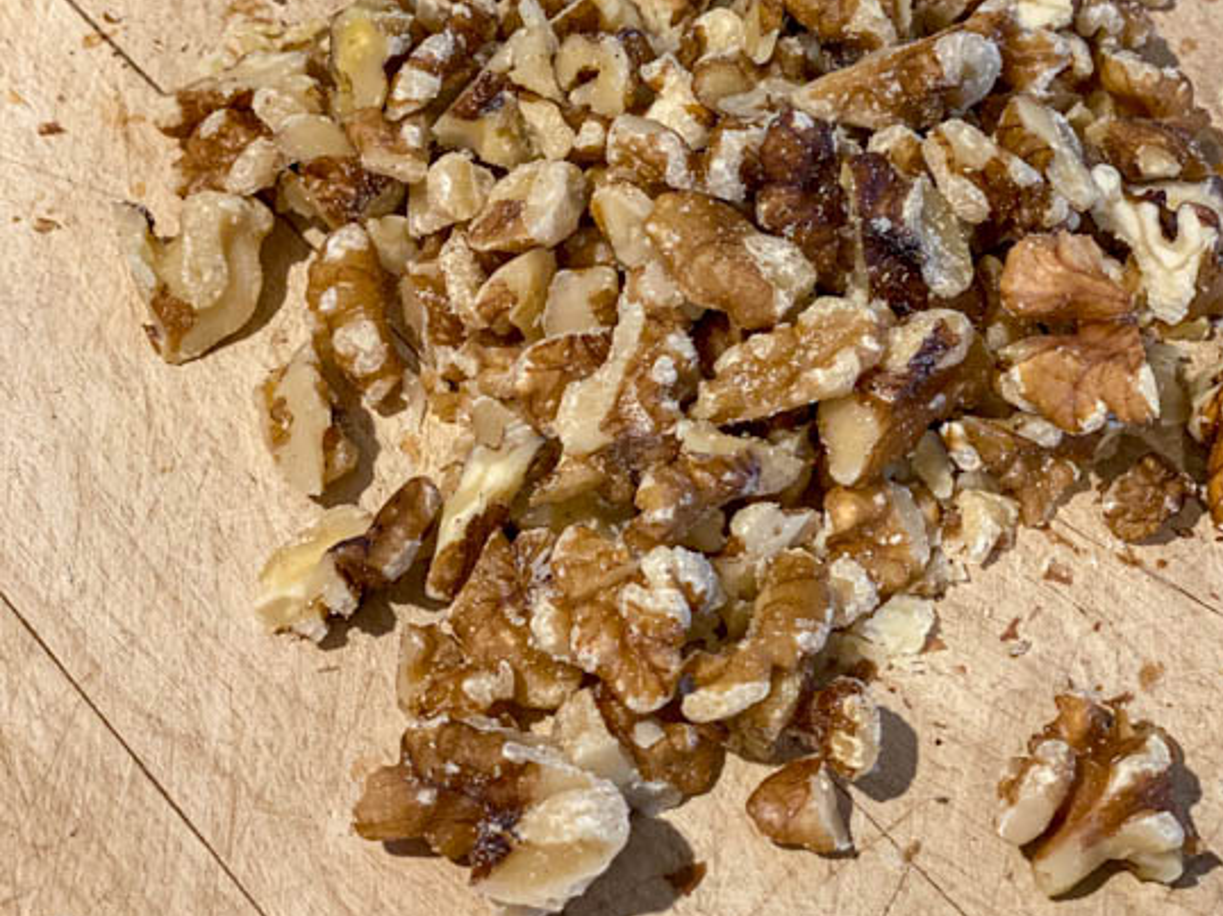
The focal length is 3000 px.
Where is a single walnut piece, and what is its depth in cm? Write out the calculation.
Position in the image: (498, 814)
Edges: (376, 769), (614, 858)
Size in pixels = √((614 − 376)² + (858 − 769)²) = 254 px
Actual size ≈ 2.6 cm
Depth = focal length × actual size ÷ size in pixels = 3000 × 2.6 ÷ 254 = 30.7 cm
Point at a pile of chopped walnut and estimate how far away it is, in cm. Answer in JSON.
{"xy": [724, 317], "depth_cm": 33.7}
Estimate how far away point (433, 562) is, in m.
0.330
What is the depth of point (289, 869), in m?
0.319
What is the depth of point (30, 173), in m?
0.363
